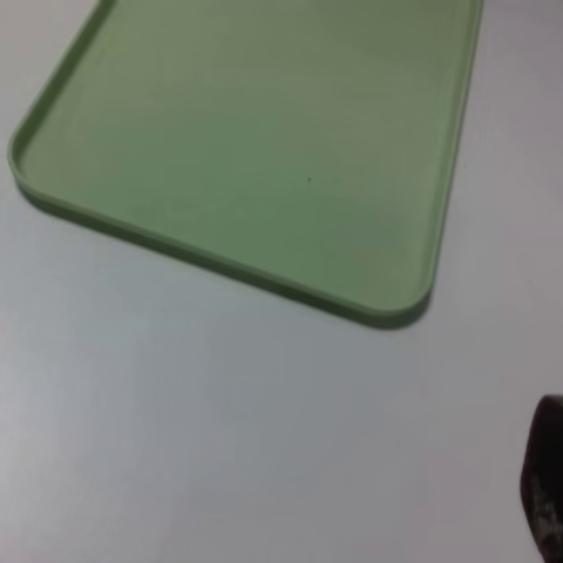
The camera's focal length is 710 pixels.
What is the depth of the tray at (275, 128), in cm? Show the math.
Actual size ~ 26.4 cm
Opposite edges: (42, 93), (453, 168)
Apparent size = sqrt((453 - 42)**2 + (168 - 93)**2) = 418 px
Depth = focal length * actual size / apparent size = 710 * 26.4 / 418 = 44.8 cm
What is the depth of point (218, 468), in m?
0.351
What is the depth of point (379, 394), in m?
0.381
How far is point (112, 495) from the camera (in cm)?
33.8
